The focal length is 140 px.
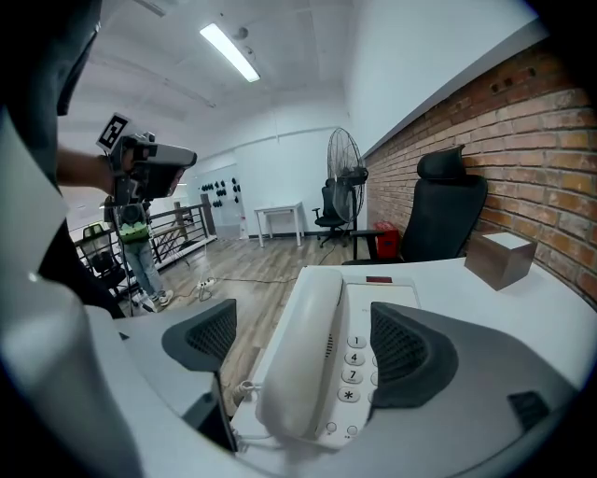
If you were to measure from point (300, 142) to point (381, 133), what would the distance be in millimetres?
1748

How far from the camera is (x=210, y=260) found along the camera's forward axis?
2359 millimetres

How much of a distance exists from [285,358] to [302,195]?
2.782m

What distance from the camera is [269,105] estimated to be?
7.377 feet

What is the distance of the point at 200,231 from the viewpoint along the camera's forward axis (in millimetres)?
3482

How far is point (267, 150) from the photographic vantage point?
8.533ft

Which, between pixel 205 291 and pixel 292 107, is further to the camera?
pixel 292 107

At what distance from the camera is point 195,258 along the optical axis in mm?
2508

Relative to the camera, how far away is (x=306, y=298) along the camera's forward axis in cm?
16.5

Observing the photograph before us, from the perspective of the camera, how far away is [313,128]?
2.264 meters

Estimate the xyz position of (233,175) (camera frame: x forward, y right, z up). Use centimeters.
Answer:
(488.1, -249.5, 226.5)

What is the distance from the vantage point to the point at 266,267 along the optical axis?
193.5cm

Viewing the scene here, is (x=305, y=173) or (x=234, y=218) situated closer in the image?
(x=305, y=173)

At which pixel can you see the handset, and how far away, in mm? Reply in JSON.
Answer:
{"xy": [297, 365], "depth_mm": 103}

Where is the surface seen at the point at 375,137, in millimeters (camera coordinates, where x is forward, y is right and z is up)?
(1231, 810, 1044)

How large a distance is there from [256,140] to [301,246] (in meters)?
2.336

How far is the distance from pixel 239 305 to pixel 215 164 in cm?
559.0

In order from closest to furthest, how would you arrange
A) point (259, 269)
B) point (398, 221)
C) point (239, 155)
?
1. point (398, 221)
2. point (259, 269)
3. point (239, 155)
